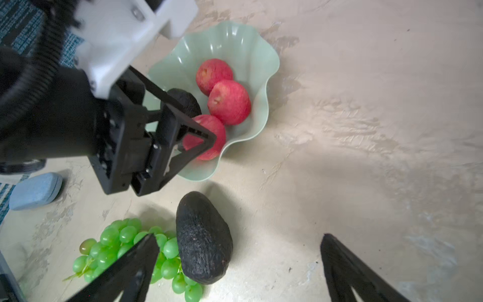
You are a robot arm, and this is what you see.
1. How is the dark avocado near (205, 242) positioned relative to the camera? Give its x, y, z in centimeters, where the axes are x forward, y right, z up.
(16.6, -3.3, -8.6)
